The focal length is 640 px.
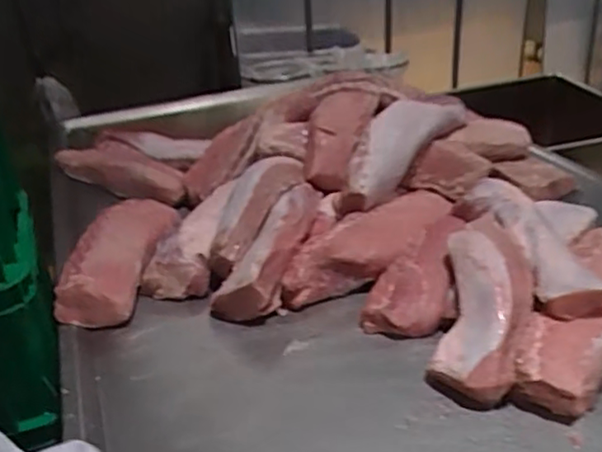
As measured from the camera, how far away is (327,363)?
0.99 m

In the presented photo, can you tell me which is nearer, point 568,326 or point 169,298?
point 568,326

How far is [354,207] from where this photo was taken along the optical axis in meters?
1.21

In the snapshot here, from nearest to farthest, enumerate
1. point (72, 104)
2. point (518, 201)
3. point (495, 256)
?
point (495, 256) → point (518, 201) → point (72, 104)

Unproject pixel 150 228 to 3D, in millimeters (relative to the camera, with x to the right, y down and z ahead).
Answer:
(-300, 4, 1274)

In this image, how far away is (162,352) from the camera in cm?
102.2

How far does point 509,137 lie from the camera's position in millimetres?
1469

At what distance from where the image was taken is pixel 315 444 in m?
0.83

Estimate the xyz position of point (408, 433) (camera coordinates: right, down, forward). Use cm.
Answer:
(14.1, 27.1, 83.7)

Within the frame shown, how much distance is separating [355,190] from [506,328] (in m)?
0.43

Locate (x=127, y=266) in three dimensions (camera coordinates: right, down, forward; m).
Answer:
(-0.311, 0.072, 1.145)

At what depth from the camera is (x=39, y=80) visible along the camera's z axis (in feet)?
8.52

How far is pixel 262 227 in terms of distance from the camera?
1.16m

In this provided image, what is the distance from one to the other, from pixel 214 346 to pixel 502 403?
0.45m

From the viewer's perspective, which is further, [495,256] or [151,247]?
[151,247]

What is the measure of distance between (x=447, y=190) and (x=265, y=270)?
53.6 cm

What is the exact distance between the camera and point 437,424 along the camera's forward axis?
0.85m

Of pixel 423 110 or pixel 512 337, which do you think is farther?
pixel 423 110

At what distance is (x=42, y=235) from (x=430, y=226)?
784 millimetres

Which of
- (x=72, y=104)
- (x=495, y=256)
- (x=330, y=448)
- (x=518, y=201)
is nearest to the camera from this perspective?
(x=330, y=448)

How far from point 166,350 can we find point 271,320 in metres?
0.18

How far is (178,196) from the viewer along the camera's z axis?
149.9 centimetres

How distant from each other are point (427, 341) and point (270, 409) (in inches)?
10.68
